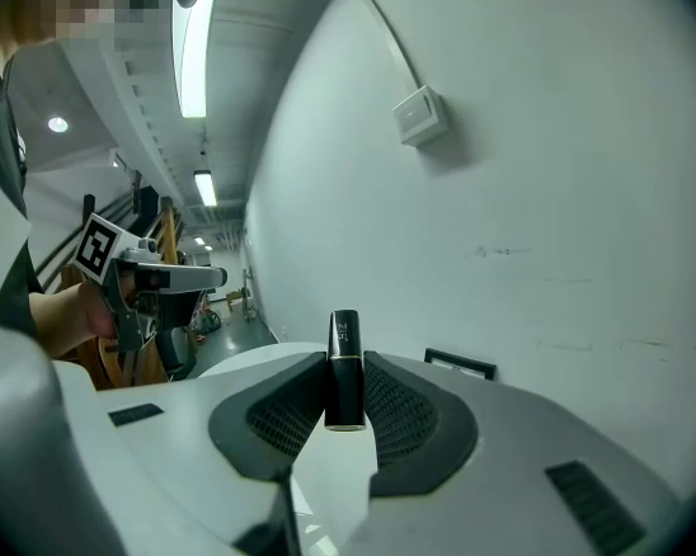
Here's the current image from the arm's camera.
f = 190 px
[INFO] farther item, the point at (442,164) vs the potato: not found
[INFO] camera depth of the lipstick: 0.121 m
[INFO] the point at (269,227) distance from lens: 1.587 m
